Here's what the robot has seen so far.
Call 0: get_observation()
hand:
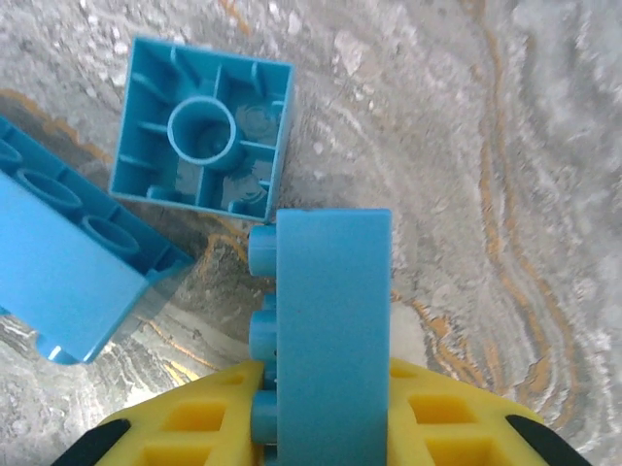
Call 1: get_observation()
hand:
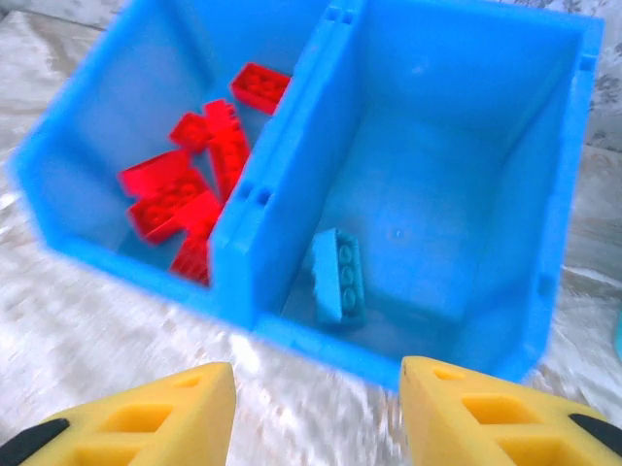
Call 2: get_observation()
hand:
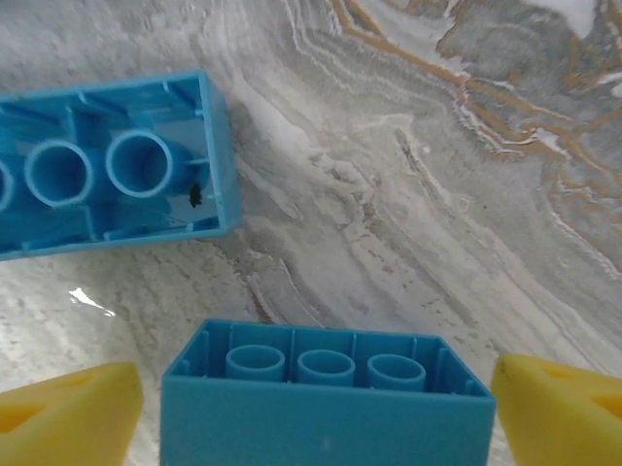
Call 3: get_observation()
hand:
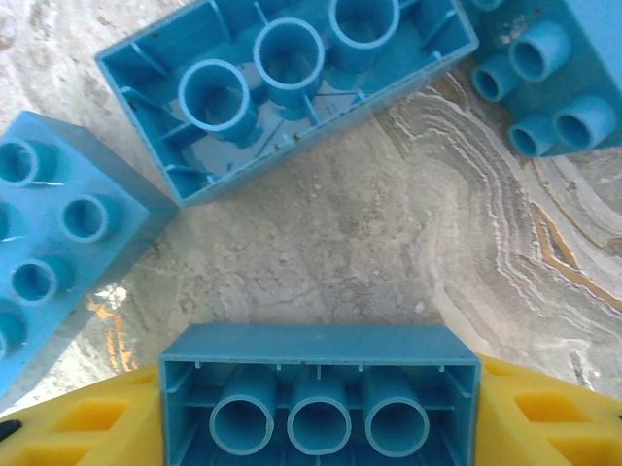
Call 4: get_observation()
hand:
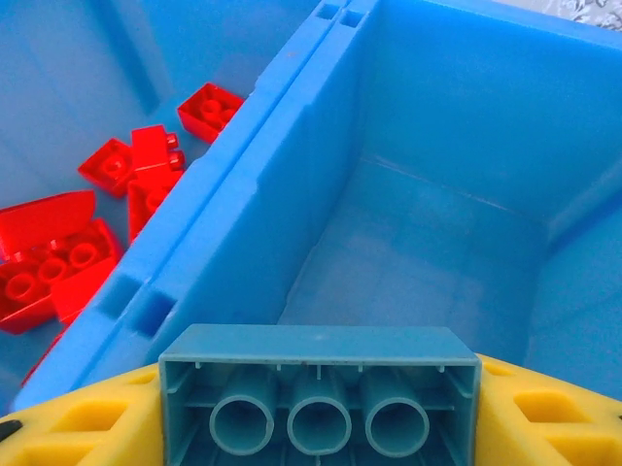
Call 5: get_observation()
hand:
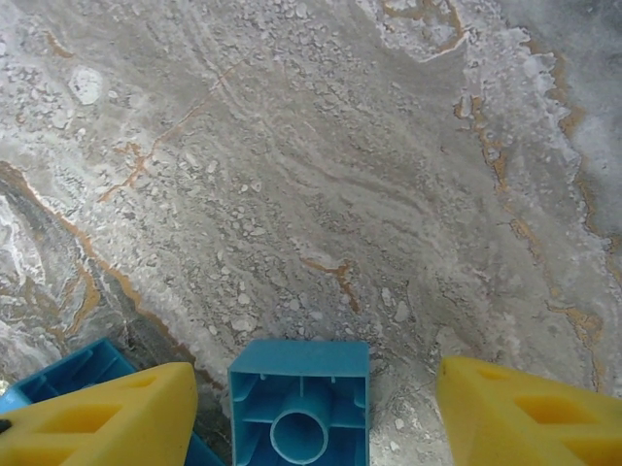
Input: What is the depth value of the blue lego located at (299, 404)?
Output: 0.085 m
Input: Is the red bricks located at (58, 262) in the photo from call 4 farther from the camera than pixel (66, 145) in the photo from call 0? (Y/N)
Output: Y
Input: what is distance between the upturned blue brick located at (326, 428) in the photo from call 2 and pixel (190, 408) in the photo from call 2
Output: 0.026 m
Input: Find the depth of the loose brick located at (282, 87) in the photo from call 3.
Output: 0.072 m
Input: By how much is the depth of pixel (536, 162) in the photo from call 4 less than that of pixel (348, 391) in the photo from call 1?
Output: 0.067 m
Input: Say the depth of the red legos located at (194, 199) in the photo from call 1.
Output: 0.295 m
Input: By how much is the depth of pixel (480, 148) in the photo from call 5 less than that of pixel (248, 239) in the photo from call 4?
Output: 0.027 m
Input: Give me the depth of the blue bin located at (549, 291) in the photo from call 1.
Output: 0.170 m
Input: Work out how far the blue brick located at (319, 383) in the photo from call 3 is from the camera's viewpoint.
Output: 0.076 m
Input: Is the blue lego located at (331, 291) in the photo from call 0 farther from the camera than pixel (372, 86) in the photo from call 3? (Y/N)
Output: N
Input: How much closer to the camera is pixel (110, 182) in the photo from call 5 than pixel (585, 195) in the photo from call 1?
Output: 0.189 m
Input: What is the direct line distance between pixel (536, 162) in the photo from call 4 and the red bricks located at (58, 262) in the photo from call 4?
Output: 0.253 m
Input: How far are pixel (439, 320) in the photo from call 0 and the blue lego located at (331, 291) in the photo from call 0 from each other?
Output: 0.051 m
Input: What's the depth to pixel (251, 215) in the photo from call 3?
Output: 0.095 m
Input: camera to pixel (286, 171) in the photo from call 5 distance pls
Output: 0.103 m
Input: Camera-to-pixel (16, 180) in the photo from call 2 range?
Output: 0.075 m
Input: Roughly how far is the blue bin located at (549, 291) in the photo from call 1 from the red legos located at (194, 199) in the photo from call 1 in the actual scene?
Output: 0.240 m
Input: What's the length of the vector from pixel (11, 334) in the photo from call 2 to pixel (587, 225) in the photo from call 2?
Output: 0.156 m
